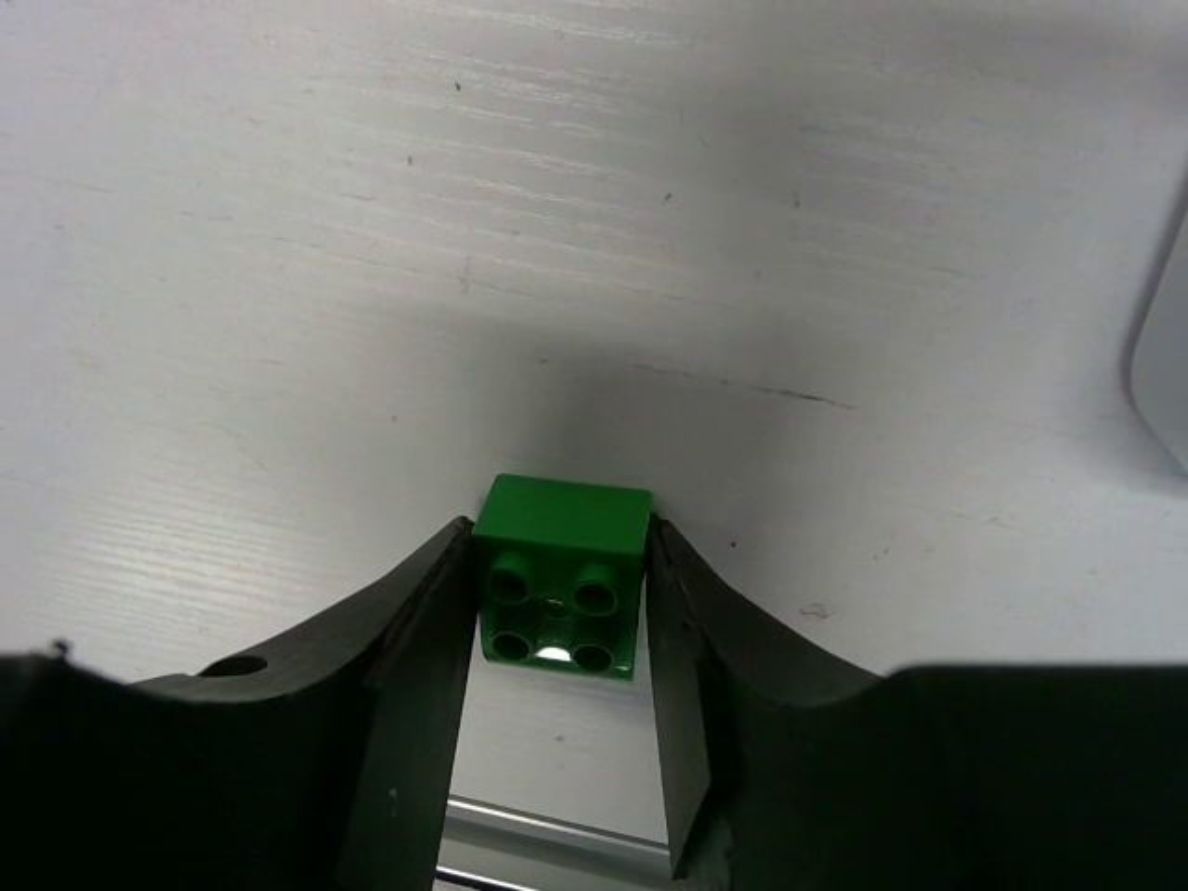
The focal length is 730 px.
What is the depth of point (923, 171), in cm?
10.3
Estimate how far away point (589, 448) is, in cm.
13.9
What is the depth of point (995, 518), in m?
0.134
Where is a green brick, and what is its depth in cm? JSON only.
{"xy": [559, 546], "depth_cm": 12.9}
